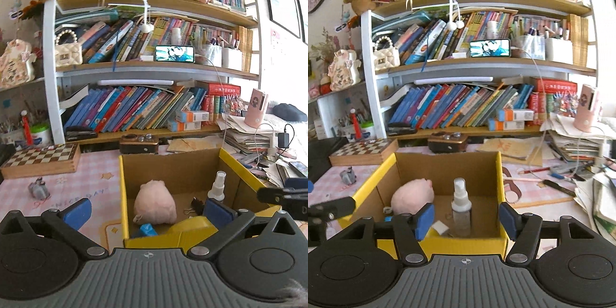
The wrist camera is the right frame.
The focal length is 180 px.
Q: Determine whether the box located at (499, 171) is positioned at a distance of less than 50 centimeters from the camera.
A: yes
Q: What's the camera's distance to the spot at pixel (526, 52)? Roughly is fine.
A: 52 centimeters
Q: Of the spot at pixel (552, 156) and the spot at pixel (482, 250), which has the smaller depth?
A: the spot at pixel (482, 250)
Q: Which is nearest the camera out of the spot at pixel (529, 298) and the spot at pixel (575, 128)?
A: the spot at pixel (529, 298)
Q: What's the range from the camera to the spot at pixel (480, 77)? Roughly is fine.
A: 65 centimeters
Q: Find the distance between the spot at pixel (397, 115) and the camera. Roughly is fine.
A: 75 centimeters
